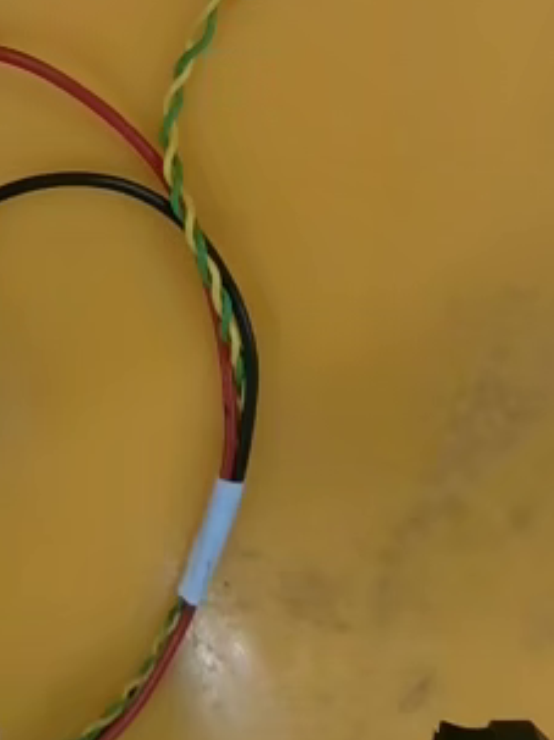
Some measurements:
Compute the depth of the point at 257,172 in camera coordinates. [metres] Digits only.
0.133
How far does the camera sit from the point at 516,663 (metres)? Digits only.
0.177
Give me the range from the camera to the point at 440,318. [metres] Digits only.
0.146
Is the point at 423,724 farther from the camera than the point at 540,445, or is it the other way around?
point at 423,724
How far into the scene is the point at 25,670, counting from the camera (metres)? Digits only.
0.167
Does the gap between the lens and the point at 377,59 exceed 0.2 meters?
nope
